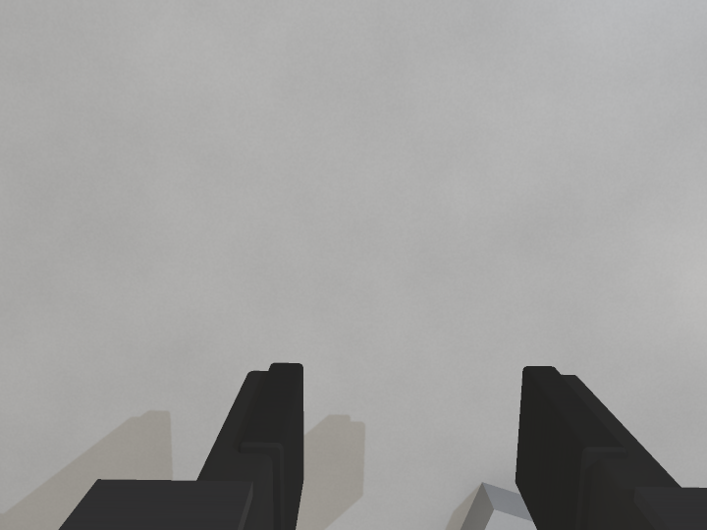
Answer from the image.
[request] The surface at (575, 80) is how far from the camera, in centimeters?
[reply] 16.4 cm.
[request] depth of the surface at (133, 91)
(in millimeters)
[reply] 160 mm.
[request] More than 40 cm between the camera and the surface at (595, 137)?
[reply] Nope.
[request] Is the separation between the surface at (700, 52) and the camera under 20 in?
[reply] Yep.
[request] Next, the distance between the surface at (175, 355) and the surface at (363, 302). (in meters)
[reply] 0.056 m.
